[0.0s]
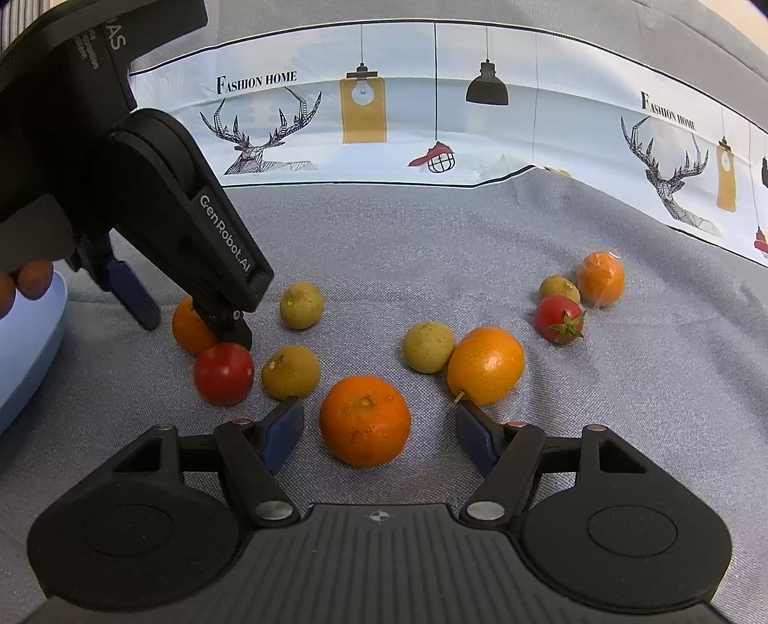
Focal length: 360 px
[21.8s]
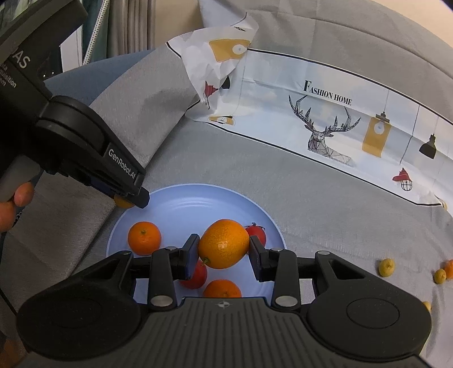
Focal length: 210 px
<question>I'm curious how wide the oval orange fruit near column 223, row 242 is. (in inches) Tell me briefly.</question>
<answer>About 1.3 in, judging by the image.</answer>
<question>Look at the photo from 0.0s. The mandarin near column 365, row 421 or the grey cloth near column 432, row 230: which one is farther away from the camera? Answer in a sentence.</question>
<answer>The grey cloth is farther.</answer>
